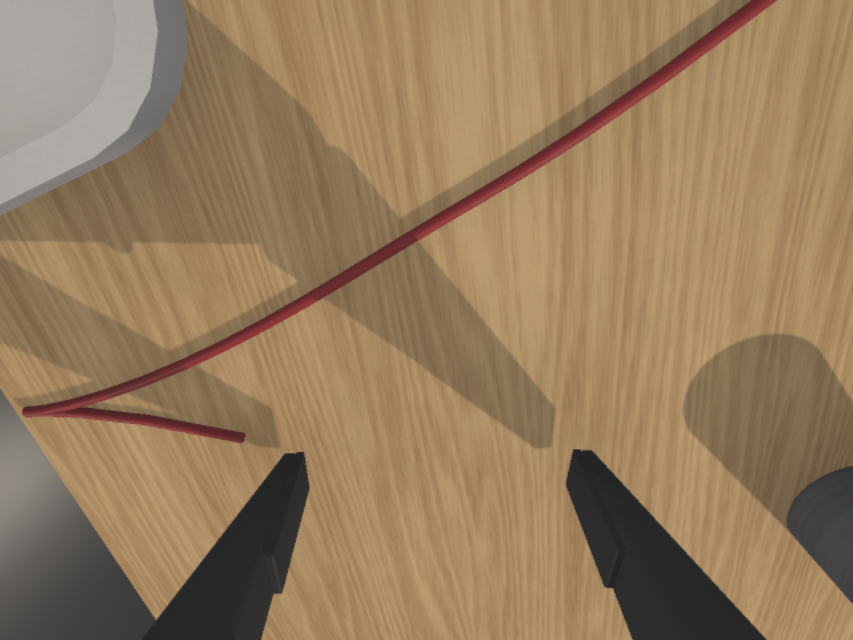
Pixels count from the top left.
(1) whats the distance gripper tips -> pixel (777,524)
Measure in centimetres. Round it.
Solution: Distance is 13 centimetres.
(2) Shift needed to aim at pixel (584,310), excluding any forward motion (centimetres)? Round it.
Solution: Needs 4 centimetres right and 5 centimetres up to point at pixel (584,310).
(3) Q: lateral offset of pixel (83,230) from the end effector's fingertips. Measure in centimetres. Round it.
Solution: Around 9 centimetres left.
(4) Give the along-axis distance from the fingertip plane to pixel (584,310). Measure in centimetres. Round it.
Solution: 1 centimetre along the approach axis.
(5) In the picture from the camera on the wrist, what's the up/down difference between pixel (83,230) and the gripper's direction line (centimetres)? Round it.
Solution: Looks like 7 centimetres up.
(6) What's the depth to pixel (83,230) (centimetres)? Round it.
Solution: Somewhere near 11 centimetres.
